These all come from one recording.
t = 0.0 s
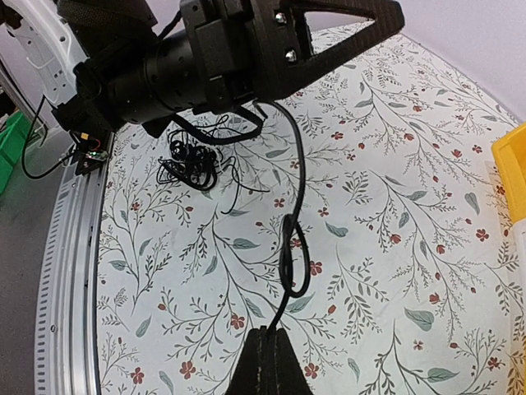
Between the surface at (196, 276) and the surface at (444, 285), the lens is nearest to the surface at (444, 285).
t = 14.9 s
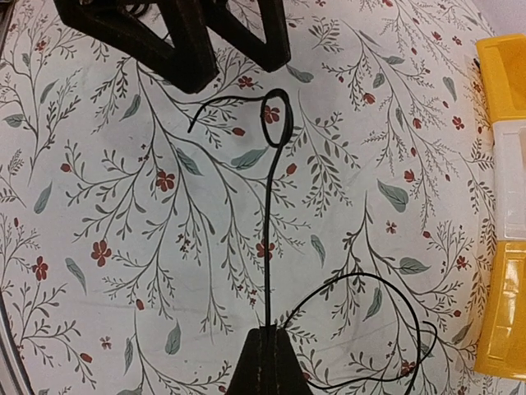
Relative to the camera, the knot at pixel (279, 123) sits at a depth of 0.215 m.
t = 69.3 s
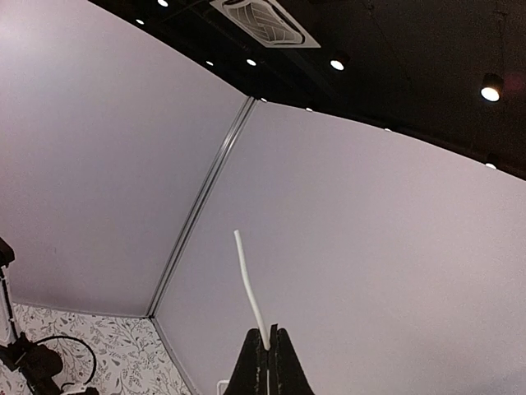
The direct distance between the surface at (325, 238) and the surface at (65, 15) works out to 0.904 m.
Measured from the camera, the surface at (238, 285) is 0.770 m away.
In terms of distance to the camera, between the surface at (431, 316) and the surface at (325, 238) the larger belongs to the surface at (325, 238).
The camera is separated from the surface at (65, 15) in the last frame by 0.514 m.
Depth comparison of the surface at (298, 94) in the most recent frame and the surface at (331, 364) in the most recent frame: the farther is the surface at (298, 94) in the most recent frame.
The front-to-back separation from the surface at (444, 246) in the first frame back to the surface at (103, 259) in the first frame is 0.084 m.
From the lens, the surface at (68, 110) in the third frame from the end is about 0.408 m away.
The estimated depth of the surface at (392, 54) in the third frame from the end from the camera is 0.502 m.
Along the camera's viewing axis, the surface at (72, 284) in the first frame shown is 0.324 m out.
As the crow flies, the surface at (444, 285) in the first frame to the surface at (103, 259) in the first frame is 0.420 m.
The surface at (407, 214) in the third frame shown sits 0.515 m from the camera.
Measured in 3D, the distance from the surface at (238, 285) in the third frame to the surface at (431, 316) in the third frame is 0.520 m.
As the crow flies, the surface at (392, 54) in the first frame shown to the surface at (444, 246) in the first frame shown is 0.441 m.
